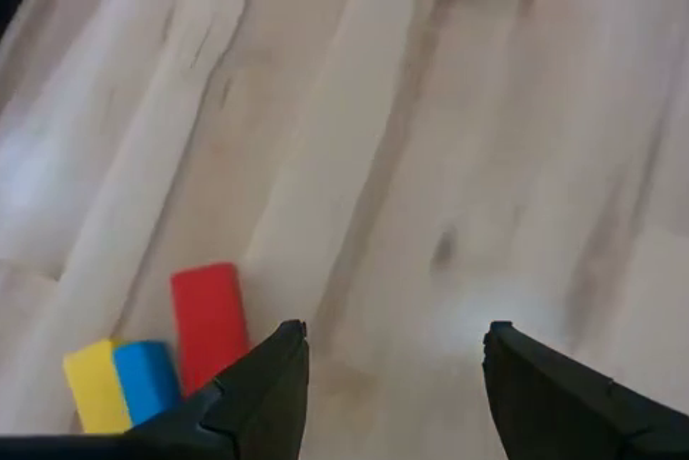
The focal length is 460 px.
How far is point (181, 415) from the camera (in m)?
0.06
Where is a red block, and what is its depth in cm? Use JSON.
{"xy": [214, 346], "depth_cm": 20.8}
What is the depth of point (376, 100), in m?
0.24
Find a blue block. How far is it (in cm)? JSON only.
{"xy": [147, 376], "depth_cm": 19.9}
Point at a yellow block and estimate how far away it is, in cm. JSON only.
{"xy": [90, 370], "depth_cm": 20.5}
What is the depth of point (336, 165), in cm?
23.6
